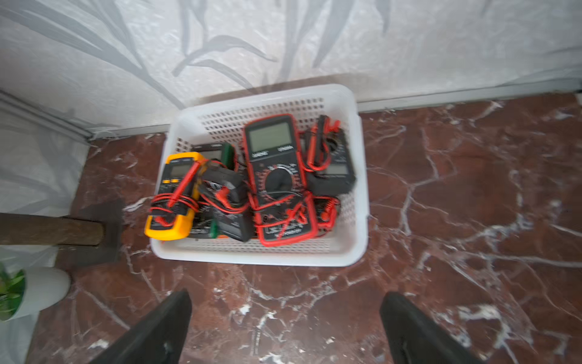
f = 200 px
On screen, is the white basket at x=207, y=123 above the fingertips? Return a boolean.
True.
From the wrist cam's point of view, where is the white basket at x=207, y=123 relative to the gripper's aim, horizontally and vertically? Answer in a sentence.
In the plane normal to the approach direction, the tool must move to align with the white basket by 0.163 meters to the left and 0.002 meters up.
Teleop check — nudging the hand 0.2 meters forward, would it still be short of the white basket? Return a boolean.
True
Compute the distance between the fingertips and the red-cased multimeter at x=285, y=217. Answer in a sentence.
Measured at the fingertips, my distance to the red-cased multimeter at x=285, y=217 is 0.192 meters.
